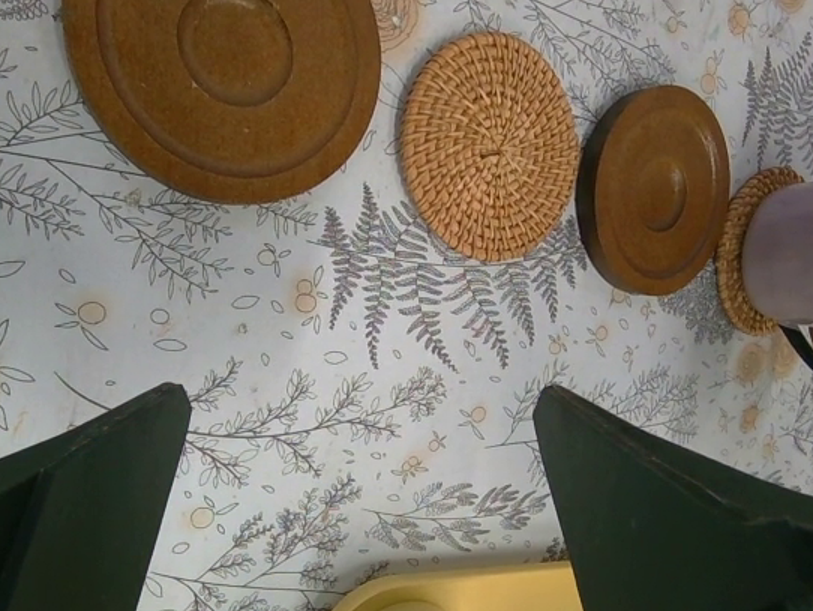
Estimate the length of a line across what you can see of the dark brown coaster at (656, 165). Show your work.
Physical size ≈ 10.5 cm
Edge pixels: (640, 291), (666, 86)
Apparent size = √((666 - 640)² + (291 - 86)²) = 207 px
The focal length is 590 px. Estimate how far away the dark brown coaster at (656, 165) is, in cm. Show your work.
Distance = focal length × physical size / apparent size = 590 × 10.5 / 207 = 29.9 cm
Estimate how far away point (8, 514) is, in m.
0.077
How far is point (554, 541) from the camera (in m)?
0.321
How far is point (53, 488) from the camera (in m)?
0.087
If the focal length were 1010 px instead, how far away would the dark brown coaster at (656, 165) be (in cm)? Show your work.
Distance = focal length × physical size / apparent size = 1010 × 10.5 / 207 = 51.2 cm
